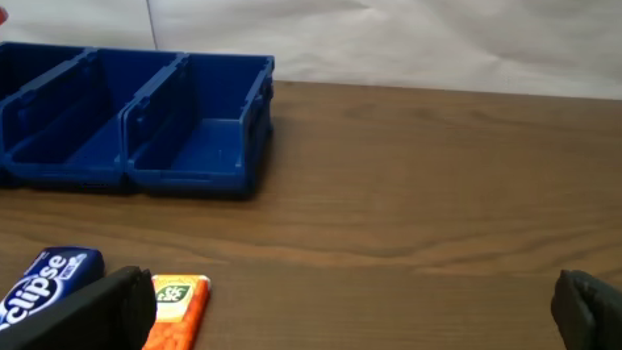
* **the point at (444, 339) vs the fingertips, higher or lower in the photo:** lower
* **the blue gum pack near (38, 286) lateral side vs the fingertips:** left
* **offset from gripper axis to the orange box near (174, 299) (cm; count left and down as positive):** [12, 14]
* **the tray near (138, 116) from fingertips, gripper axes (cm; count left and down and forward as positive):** [19, 8, 25]
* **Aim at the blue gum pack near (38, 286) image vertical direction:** down
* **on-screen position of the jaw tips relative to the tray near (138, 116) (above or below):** below
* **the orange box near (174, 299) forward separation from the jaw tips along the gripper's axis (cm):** 11
